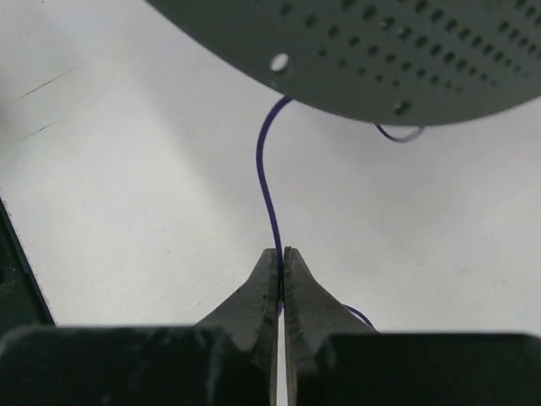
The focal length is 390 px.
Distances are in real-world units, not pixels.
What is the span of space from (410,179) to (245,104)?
134 mm

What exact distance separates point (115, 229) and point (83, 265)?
0.031m

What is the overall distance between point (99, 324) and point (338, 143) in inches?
7.84

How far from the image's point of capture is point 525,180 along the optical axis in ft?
0.833

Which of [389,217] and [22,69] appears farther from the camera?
[22,69]

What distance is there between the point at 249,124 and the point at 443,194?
146mm

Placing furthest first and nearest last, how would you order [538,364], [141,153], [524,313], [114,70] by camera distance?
[114,70], [141,153], [524,313], [538,364]

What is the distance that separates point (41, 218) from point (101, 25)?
0.181 meters

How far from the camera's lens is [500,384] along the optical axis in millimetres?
29

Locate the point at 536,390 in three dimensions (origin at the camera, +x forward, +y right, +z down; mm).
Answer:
(29, 21, 14)

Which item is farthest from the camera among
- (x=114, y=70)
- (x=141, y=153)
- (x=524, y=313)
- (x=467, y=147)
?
(x=114, y=70)

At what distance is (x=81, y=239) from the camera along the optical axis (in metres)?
0.270

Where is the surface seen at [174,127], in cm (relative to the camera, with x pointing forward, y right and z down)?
(29.8, -7.2, -5.7)

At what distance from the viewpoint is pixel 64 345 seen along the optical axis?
1.29 inches

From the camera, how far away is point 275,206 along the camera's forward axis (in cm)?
26.5

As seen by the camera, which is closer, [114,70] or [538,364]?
[538,364]

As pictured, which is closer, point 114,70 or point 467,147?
point 467,147

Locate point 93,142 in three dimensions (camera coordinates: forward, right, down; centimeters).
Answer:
(30.0, -13.4, -4.6)

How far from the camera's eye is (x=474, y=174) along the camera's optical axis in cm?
25.9

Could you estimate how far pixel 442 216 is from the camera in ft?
0.822

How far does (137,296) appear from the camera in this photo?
25.1 cm

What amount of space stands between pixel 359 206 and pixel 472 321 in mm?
98

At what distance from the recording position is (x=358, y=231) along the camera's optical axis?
0.828 ft
